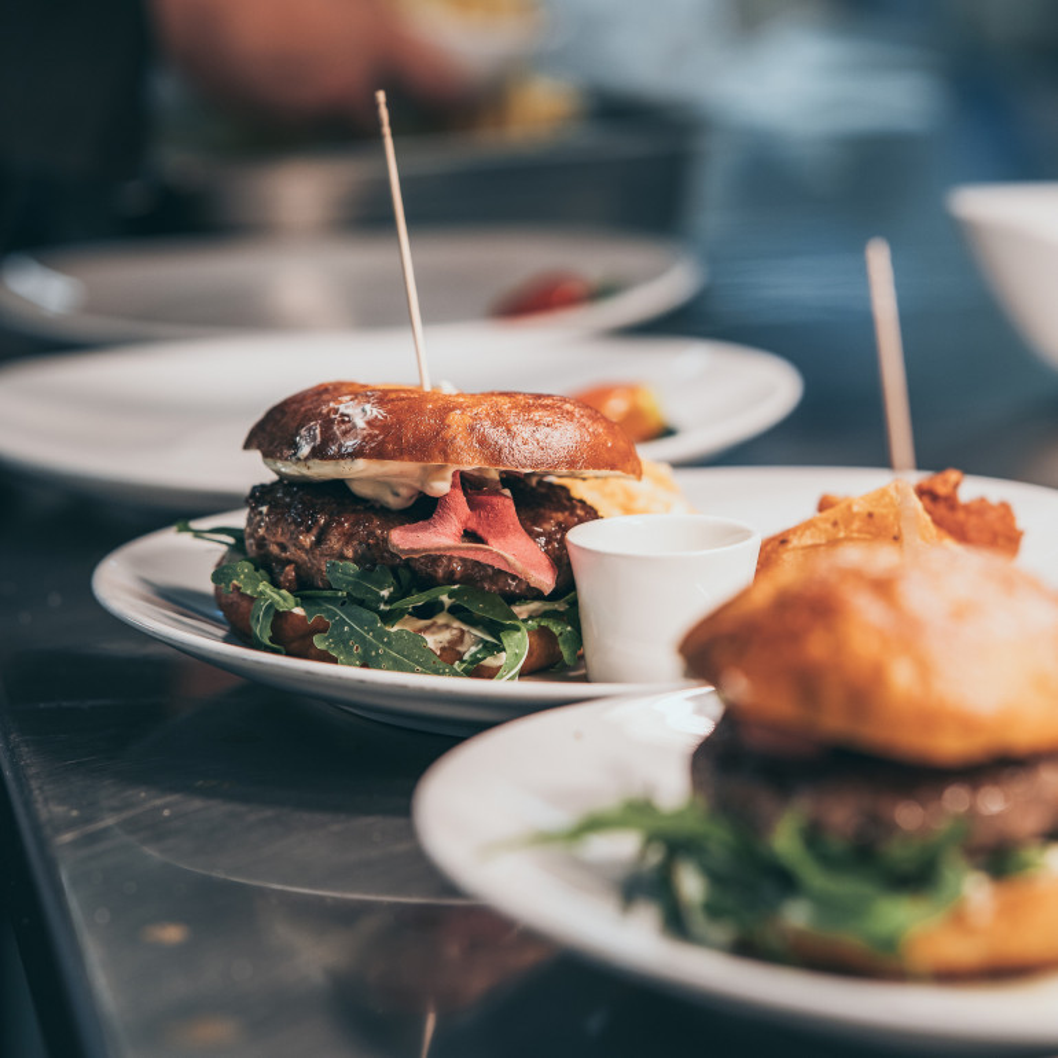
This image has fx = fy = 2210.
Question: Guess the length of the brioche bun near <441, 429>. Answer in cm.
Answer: 10.1 centimeters

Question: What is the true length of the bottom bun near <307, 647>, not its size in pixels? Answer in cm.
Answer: 9.5 centimeters

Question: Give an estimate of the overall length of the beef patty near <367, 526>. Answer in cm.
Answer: 9.9 centimeters

